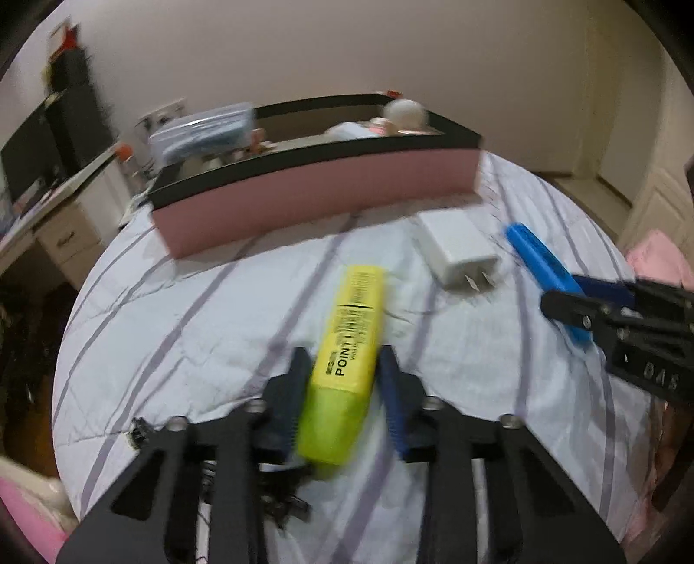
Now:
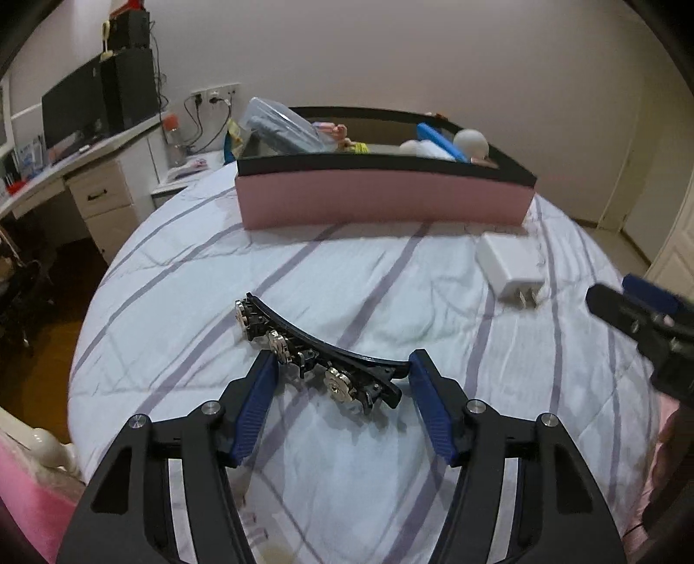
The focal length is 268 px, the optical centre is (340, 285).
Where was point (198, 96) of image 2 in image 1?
[146, 120]
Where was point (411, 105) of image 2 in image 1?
[361, 88]
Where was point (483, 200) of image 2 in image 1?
[420, 175]
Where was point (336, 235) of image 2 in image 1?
[255, 249]
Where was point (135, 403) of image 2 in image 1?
[96, 448]
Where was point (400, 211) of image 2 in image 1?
[324, 207]
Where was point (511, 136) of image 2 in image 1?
[468, 102]
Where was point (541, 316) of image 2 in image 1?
[501, 299]
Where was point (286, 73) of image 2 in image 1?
[228, 79]
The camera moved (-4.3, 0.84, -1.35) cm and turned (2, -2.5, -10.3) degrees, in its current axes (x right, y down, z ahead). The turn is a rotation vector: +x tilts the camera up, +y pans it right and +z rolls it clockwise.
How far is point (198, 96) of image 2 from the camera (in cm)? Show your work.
Match in image 1: (146, 120)
Lens distortion: too large to triangulate
Depth by eye ≈ 88.8 cm
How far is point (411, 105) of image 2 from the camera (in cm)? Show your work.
Match in image 1: (361, 88)
Lens distortion: too large to triangulate
Depth by eye ≈ 111.2 cm
